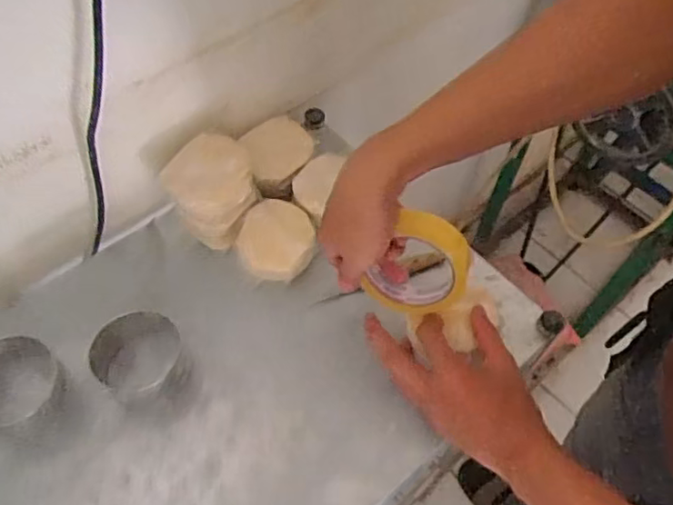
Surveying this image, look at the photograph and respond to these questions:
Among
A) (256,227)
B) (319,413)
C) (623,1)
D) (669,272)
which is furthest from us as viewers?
(669,272)

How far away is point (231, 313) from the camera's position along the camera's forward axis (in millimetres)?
588

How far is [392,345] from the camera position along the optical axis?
1.680 feet

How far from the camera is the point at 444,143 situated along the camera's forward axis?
0.398m

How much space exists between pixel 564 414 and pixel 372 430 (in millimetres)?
905

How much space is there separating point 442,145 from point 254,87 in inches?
13.16

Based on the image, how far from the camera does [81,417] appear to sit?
52.3 centimetres

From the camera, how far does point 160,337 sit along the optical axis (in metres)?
0.557

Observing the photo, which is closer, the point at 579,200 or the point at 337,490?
the point at 337,490

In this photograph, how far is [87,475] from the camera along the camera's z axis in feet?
1.656

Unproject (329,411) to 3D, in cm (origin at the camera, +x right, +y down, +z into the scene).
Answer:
(-0.6, 14.7, 54.7)

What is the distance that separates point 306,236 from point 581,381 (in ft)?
3.121

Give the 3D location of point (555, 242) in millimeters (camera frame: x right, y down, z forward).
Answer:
(555, -24, 1501)

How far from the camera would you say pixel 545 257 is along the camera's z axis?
150.4cm

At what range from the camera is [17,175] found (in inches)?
20.70

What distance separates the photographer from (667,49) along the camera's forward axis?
13.25 inches

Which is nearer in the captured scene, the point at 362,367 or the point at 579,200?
the point at 362,367

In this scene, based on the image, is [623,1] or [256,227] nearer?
[623,1]

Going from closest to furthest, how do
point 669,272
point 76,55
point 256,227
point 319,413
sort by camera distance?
point 76,55 → point 319,413 → point 256,227 → point 669,272

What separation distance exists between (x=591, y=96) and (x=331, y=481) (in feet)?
1.195

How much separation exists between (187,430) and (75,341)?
13.4 centimetres

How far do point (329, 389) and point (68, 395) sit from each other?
9.25 inches

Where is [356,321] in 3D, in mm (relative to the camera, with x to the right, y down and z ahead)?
(21, 70, 604)
